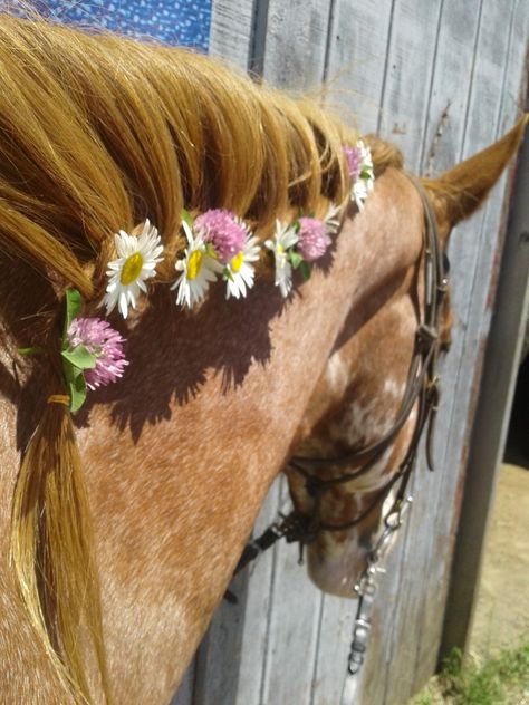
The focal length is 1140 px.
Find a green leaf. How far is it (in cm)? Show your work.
Pixel: (70, 311)
Edges: (64, 347), (75, 289)
Size in the image = √((75 - 64)² + (347 - 289)²) = 59 px
True size ≈ 2.7 cm
Depth = focal length · true size / size in the image = 1140 · 2.7 / 59 = 52.2 cm
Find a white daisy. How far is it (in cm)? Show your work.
Pixel: (132, 268)
Edges: (107, 315), (150, 223)
Size in the image = √((150 - 107)² + (315 - 223)²) = 102 px
True size ≈ 4.9 cm
Depth = focal length · true size / size in the image = 1140 · 4.9 / 102 = 54.8 cm
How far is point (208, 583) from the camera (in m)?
0.641
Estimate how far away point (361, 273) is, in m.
0.738
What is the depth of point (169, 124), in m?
0.577
